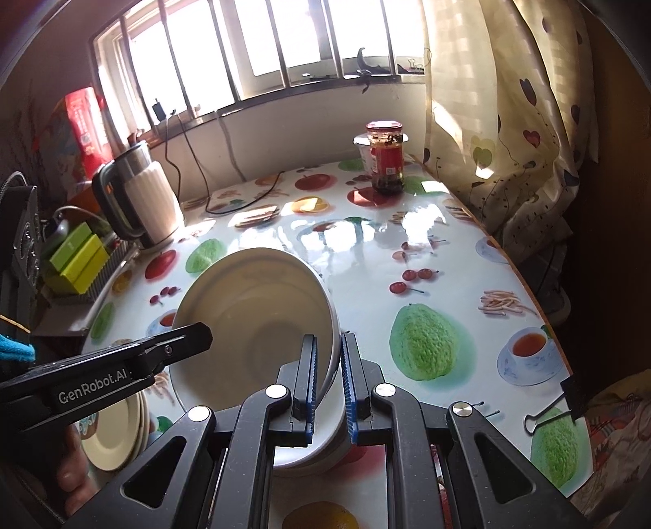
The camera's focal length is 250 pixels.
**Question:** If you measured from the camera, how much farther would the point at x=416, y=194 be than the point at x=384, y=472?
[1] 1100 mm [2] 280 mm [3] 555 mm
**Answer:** 2

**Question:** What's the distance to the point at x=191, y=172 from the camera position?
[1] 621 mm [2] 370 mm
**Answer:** 1

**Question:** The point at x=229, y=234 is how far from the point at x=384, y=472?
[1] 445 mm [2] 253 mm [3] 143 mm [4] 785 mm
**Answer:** 1

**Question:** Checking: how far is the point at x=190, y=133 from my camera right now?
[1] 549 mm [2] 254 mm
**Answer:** 1

